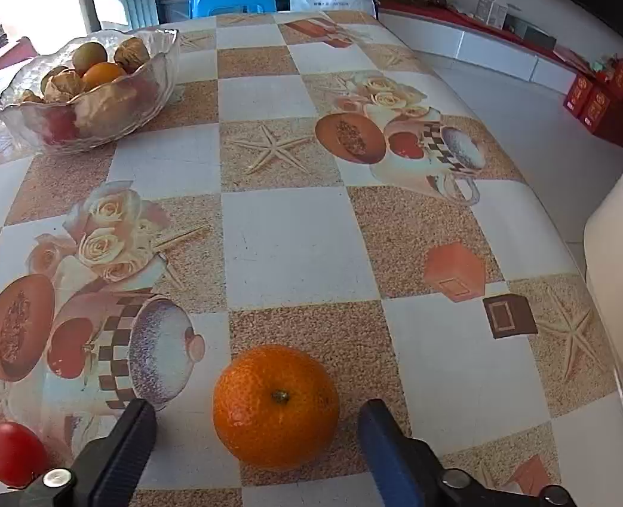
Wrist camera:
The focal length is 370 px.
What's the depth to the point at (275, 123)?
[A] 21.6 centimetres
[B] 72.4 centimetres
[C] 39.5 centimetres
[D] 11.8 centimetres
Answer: A
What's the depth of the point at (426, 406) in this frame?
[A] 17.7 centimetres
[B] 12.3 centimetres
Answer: B
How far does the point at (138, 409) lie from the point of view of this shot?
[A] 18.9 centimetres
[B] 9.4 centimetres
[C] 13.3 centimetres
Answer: B
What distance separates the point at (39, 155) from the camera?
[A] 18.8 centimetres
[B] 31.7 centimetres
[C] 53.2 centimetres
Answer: A
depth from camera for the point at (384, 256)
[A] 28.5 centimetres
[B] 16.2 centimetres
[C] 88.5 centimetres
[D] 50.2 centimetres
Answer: B
